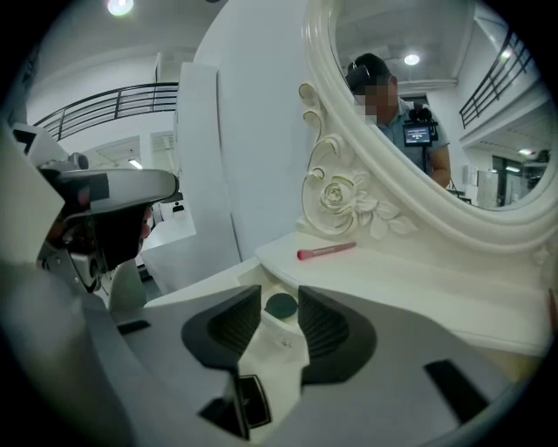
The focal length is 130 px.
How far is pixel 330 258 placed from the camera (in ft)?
0.675

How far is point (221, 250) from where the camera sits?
84.2 cm

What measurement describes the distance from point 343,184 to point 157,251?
90.2 centimetres

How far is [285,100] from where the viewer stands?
0.286 meters

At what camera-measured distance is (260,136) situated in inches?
16.31

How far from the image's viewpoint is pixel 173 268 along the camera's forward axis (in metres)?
0.639

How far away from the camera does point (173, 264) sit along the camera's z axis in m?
0.639

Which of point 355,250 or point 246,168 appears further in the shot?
point 246,168

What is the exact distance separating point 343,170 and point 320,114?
4.41 inches

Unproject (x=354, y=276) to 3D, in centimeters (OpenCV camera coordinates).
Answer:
(10.7, 7.6, 16.3)

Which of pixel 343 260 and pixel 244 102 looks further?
pixel 244 102

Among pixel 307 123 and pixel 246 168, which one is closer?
pixel 307 123

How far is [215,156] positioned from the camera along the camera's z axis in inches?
27.91

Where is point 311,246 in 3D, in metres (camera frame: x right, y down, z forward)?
(0.064, 0.047, 0.249)

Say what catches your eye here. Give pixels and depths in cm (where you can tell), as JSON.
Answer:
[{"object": "black square compact", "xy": [252, 400]}, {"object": "pink brush", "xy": [326, 251], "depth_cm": 21.7}]

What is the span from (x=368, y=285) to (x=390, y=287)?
3.0 cm

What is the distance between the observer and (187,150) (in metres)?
0.598

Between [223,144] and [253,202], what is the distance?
1.451 ft
